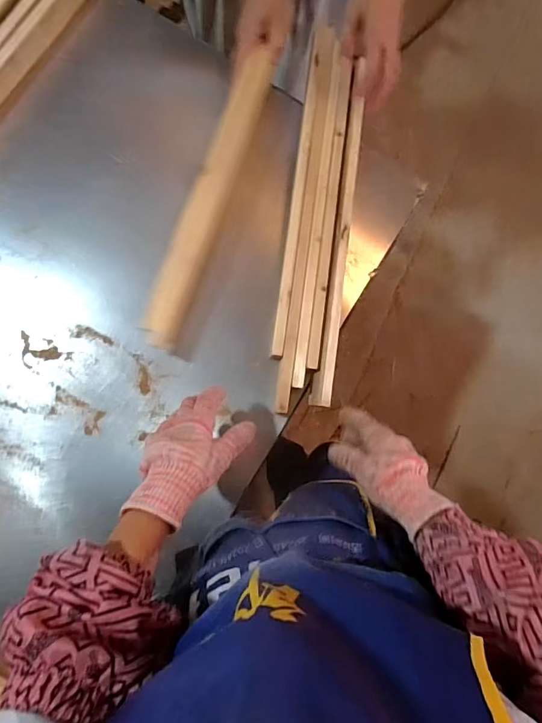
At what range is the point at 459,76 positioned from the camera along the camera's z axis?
1543mm

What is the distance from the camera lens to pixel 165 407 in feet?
1.967

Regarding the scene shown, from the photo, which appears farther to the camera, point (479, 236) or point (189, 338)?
point (479, 236)

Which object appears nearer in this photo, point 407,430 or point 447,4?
point 407,430

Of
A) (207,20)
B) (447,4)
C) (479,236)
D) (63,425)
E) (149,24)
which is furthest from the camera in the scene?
(447,4)

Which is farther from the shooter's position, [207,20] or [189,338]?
[207,20]

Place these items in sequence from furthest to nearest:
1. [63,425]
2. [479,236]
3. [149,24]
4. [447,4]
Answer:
[447,4] → [479,236] → [149,24] → [63,425]

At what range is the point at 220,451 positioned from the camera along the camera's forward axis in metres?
0.445

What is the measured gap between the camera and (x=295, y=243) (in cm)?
59.7

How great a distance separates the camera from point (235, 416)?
0.602 meters

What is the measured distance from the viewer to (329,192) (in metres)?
0.605

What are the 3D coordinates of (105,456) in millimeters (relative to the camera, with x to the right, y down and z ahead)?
(-218, 126, 584)

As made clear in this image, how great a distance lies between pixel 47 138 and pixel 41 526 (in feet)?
1.742

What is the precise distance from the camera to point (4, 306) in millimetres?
594

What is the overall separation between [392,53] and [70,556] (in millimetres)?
663

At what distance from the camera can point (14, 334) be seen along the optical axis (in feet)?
1.931

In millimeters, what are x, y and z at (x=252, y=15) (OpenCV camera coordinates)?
(-23, -435, 558)

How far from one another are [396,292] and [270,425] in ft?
2.893

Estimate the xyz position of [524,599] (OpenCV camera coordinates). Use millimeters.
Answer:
(195, 182, 341)

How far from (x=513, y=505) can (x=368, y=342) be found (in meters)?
0.646

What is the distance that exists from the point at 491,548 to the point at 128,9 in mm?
843

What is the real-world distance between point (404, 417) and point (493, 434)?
0.278 meters

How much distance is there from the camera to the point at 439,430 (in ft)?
4.284
